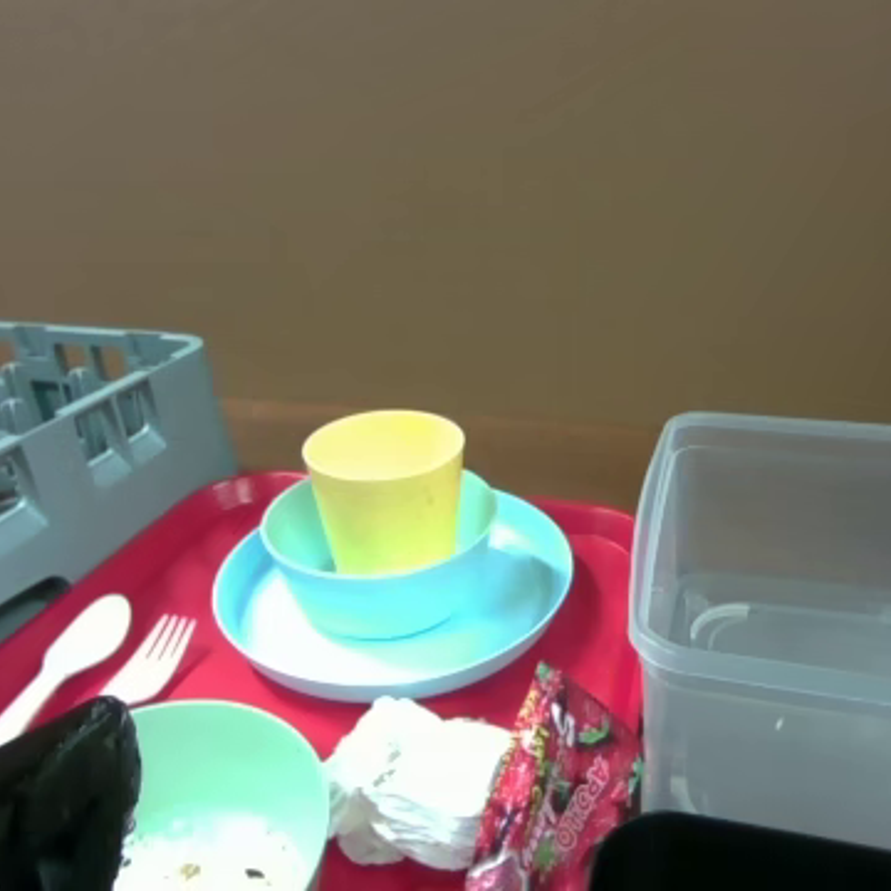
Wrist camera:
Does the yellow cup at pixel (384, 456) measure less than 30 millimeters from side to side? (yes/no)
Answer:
no
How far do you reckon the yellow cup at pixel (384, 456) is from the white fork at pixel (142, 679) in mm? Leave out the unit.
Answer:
151
